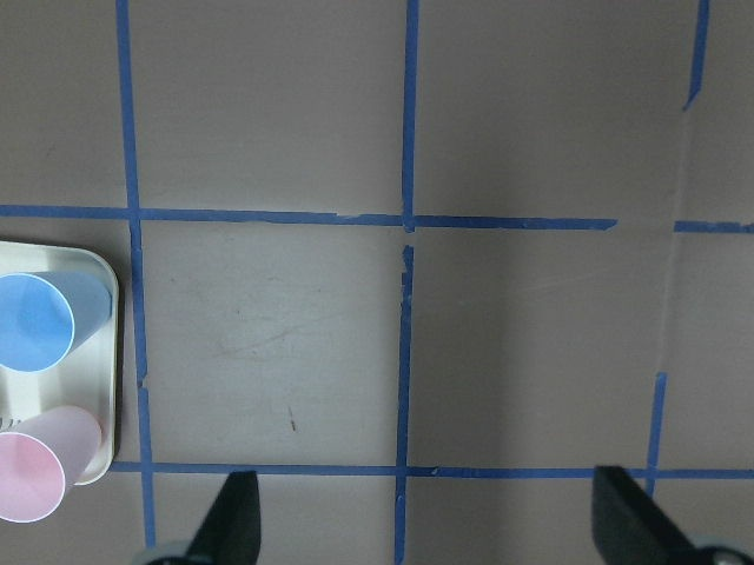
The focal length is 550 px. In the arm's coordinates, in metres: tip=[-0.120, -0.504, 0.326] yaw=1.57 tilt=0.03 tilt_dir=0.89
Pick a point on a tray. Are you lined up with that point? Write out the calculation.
Tray: at (83, 381)
Going straight down, the gripper lands at: (388, 299)
Gap right in the image: about -0.282 m
Gap up in the image: about -0.071 m
Image right, in the arm's axes = (cos(yaw), sin(yaw)) = (cos(1.57), sin(1.57)) = (0.001, 1.000)
Image up, in the arm's axes = (-sin(yaw), cos(yaw)) = (-1.000, 0.001)
Move = gap right * image right + gap up * image up = -0.282 * (0.001, 1.000) + (-0.071) * (-1.000, 0.001) = (0.071, -0.282) m
Target = tip + move = (-0.120, -0.504) + (0.071, -0.282) = (-0.049, -0.786) m
Length of the move = sqrt(0.071^2 + (-0.282)^2) = 0.291 m
Lined up (within 0.02 m)? 0.291 >= 0.02, so no
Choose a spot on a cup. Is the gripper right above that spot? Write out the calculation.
Cup: at (30, 491)
Going straight down, the gripper lands at: (388, 299)
Gap right in the image: about -0.308 m
Gap up in the image: about -0.151 m
Image right, in the arm's axes = (cos(yaw), sin(yaw)) = (cos(1.57), sin(1.57)) = (0.001, 1.000)
Image up, in the arm's axes = (-sin(yaw), cos(yaw)) = (-1.000, 0.001)
Move = gap right * image right + gap up * image up = -0.308 * (0.001, 1.000) + (-0.151) * (-1.000, 0.001) = (0.151, -0.308) m
Target = tip + move = (-0.120, -0.504) + (0.151, -0.308) = (0.031, -0.812) m
Length of the move = sqrt(0.151^2 + (-0.308)^2) = 0.343 m
Lined up (within 0.02 m)? 0.343 >= 0.02, so no
